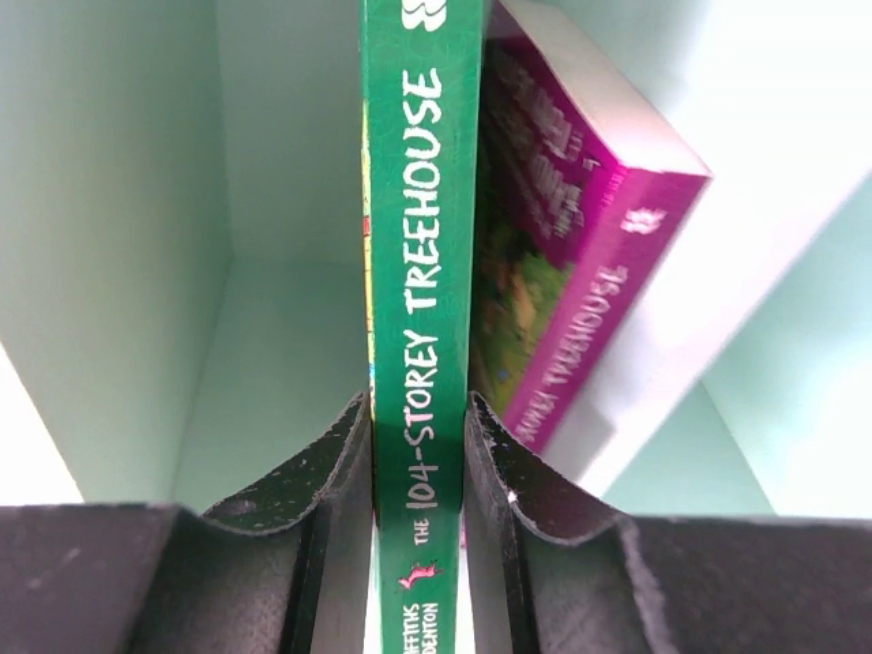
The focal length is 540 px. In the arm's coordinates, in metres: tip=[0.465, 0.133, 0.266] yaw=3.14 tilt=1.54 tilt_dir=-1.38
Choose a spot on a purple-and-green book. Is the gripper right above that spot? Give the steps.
Purple-and-green book: pixel (578, 259)
Where the gripper would land: (422, 403)
Error right in the image: about 0.039 m
Error up in the image: about 0.025 m
Image right, in the arm's axes = (cos(yaw), sin(yaw)) = (cos(3.14), sin(3.14)) = (-1.000, 0.002)
Image up, in the arm's axes = (-sin(yaw), cos(yaw)) = (-0.002, -1.000)
Move = error right * image right + error up * image up = 0.039 * (-1.000, 0.002) + 0.025 * (-0.002, -1.000) = (-0.039, -0.025) m
Goal = tip + move = (0.465, 0.133) + (-0.039, -0.025) = (0.426, 0.108) m
Length of the move = sqrt((-0.039)^2 + (-0.025)^2) = 0.046 m
Lined up (within 0.02 m)? 0.046 >= 0.02, so no
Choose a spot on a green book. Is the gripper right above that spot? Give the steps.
Green book: pixel (423, 245)
Where the gripper would land: (422, 403)
Error right in the image: about 0.056 m
Error up in the image: about 0.011 m
Image right, in the arm's axes = (cos(yaw), sin(yaw)) = (cos(3.14), sin(3.14)) = (-1.000, 0.002)
Image up, in the arm's axes = (-sin(yaw), cos(yaw)) = (-0.002, -1.000)
Move = error right * image right + error up * image up = 0.056 * (-1.000, 0.002) + 0.011 * (-0.002, -1.000) = (-0.056, -0.011) m
Goal = tip + move = (0.465, 0.133) + (-0.056, -0.011) = (0.409, 0.122) m
Length of the move = sqrt((-0.056)^2 + (-0.011)^2) = 0.057 m
Lined up (within 0.02 m)? 0.057 >= 0.02, so no
